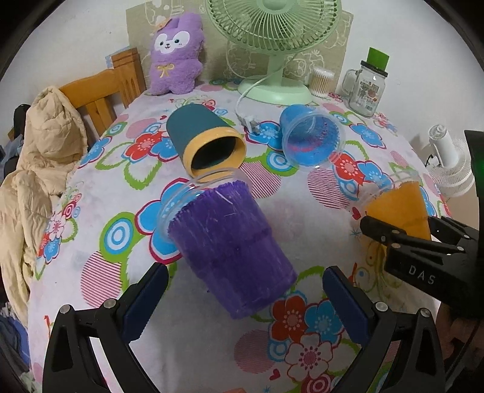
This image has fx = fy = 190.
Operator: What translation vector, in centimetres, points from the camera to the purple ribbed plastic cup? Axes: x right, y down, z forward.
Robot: [-1.1, 1.1, 9.8]
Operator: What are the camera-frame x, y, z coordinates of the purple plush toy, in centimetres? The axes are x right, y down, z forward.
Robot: [-15.0, -31.2, 29.9]
